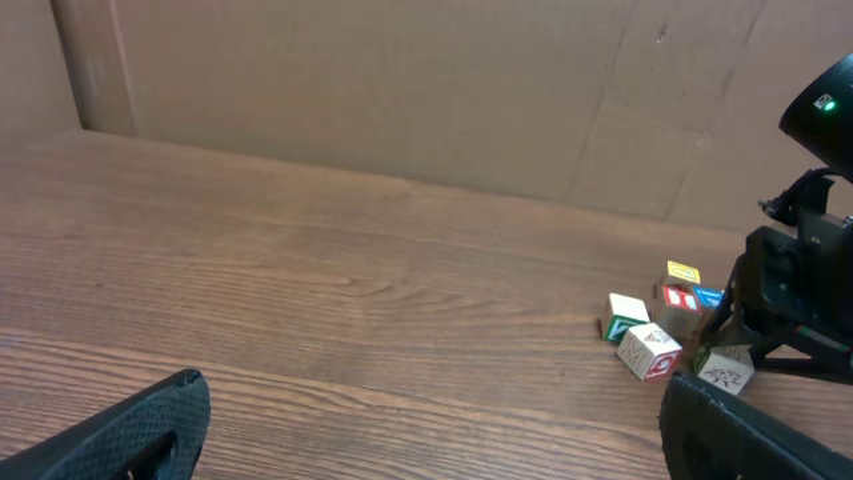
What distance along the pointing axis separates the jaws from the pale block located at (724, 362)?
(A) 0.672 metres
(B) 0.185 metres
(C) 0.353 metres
(B)

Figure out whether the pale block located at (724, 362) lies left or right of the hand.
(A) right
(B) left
(A)

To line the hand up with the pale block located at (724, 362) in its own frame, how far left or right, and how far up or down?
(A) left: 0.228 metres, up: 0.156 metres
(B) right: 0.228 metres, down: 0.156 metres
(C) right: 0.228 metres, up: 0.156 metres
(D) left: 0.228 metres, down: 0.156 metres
(B)

